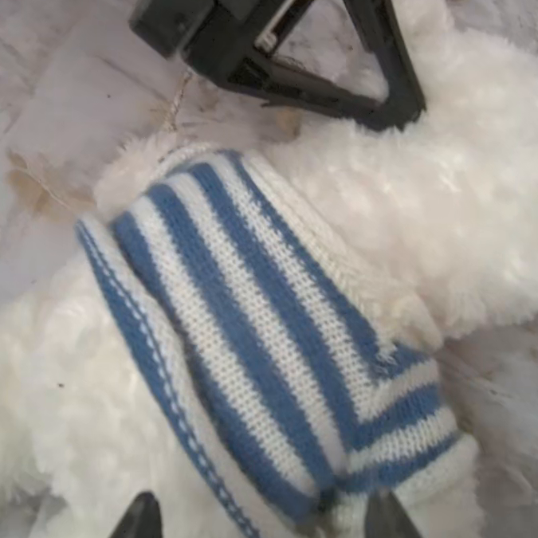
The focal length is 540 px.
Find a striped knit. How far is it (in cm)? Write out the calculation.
Position in the image: (304, 411)
Endpoints: (168, 420), (335, 280)
Span in the image = √((335 - 168)² + (420 - 280)²) = 218 px
Real span ≈ 5.7 cm
Distance from the camera = focal length · real span / span in the image = 540 · 5.7 / 218 = 14.1 cm
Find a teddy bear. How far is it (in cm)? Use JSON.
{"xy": [214, 368], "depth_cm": 14.2}
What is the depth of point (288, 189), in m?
0.171
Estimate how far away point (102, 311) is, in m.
0.150
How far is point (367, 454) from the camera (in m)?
0.153
